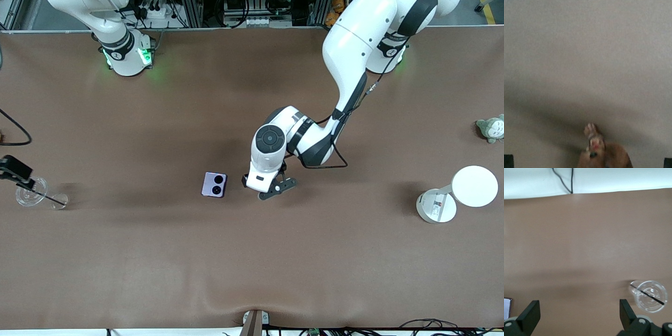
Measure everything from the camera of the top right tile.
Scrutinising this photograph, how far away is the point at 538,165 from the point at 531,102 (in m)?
0.051

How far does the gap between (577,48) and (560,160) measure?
0.286 feet

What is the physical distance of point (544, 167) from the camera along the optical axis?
202 mm

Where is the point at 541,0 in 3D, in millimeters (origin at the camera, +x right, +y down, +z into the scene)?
(-31, -57, 173)

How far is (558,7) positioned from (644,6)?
5.8 centimetres

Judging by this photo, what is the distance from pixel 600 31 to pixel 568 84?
4.4 centimetres

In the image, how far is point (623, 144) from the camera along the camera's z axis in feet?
0.633

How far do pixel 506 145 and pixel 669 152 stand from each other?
0.125 m

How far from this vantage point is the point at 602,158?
13.1 centimetres

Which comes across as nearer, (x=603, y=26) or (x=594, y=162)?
(x=594, y=162)

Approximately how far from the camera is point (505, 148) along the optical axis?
20.0cm

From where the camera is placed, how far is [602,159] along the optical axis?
0.131 m

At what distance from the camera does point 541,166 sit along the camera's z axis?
0.663ft

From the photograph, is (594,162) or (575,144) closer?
(594,162)

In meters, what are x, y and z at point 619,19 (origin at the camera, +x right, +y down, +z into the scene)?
(0.022, -0.044, 0.172)

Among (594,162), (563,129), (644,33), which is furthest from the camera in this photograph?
(563,129)

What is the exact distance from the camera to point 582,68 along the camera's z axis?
18.2 cm

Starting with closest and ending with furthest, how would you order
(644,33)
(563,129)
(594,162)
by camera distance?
(594,162) < (644,33) < (563,129)

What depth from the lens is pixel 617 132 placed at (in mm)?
191

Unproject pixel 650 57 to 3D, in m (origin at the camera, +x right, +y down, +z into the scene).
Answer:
(0.044, -0.019, 0.177)

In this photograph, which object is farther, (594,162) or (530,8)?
(530,8)

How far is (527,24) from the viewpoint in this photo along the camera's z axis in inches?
6.97

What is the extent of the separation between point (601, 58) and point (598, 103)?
0.110 ft
